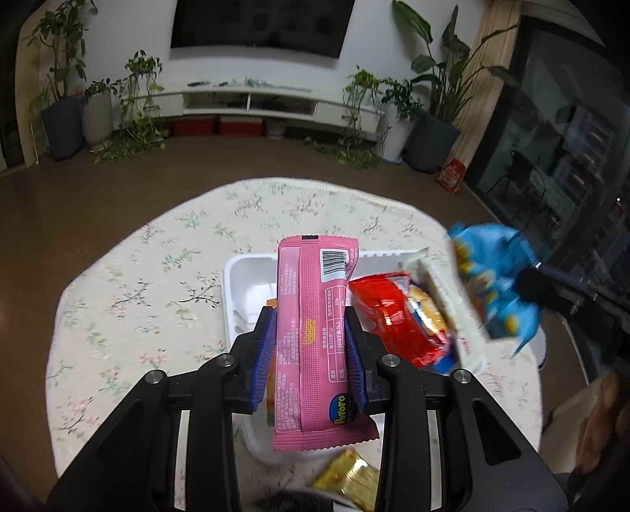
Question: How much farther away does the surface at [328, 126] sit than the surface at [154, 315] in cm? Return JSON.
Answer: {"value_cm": 155.9}

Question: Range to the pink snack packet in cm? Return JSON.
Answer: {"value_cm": 11.8}

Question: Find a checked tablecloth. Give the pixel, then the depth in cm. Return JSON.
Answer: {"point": null, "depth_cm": null}

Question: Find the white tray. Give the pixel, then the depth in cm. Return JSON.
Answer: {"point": [244, 275], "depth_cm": 25.2}

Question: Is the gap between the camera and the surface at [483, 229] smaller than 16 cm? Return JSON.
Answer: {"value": true}

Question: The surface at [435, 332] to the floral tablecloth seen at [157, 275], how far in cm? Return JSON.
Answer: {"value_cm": 33.0}

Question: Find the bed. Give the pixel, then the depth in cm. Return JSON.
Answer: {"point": null, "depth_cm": null}

